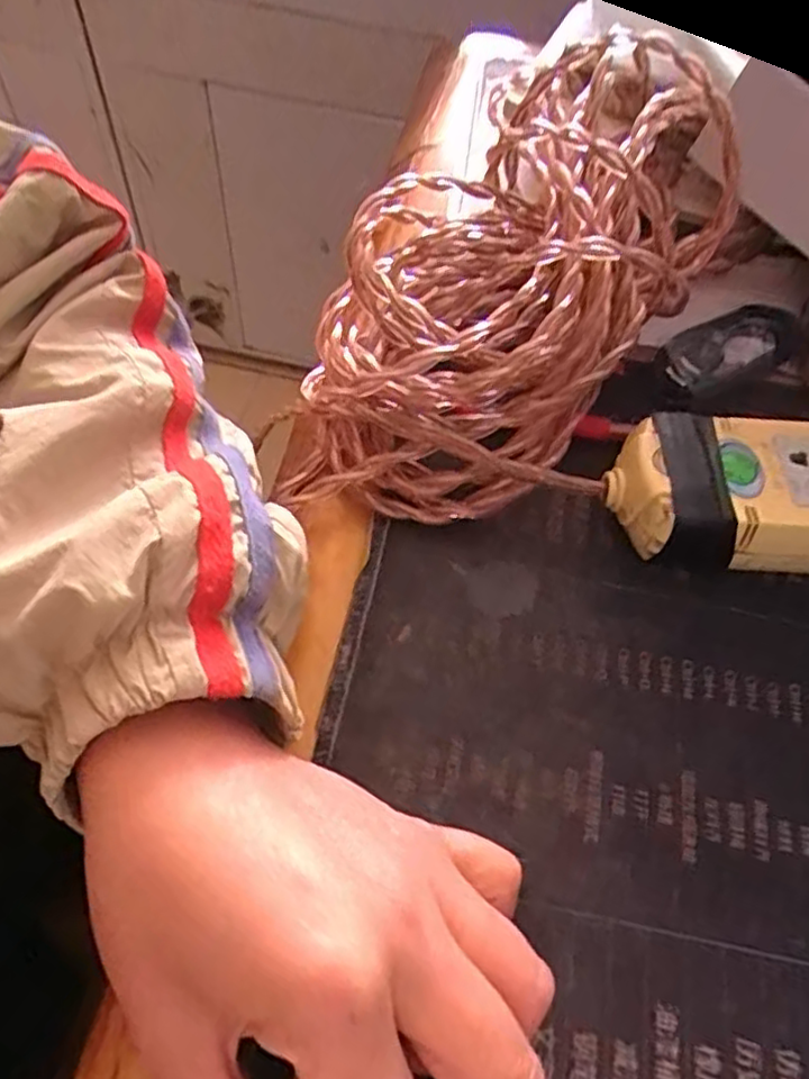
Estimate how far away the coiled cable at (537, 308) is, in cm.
31.8
